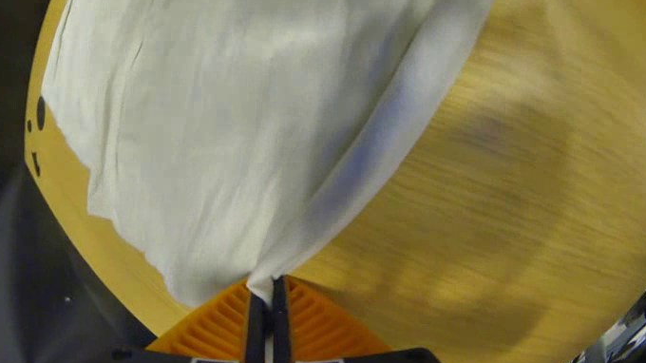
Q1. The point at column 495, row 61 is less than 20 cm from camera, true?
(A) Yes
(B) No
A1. (A) Yes

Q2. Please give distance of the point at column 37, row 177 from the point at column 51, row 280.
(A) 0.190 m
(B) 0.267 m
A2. (B) 0.267 m

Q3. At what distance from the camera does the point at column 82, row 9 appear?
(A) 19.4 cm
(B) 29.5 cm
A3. (A) 19.4 cm

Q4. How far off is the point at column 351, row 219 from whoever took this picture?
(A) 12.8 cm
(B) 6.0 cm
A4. (A) 12.8 cm

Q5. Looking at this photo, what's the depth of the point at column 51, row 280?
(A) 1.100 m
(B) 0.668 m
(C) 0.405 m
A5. (C) 0.405 m

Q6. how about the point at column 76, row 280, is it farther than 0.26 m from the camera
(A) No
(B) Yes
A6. (B) Yes

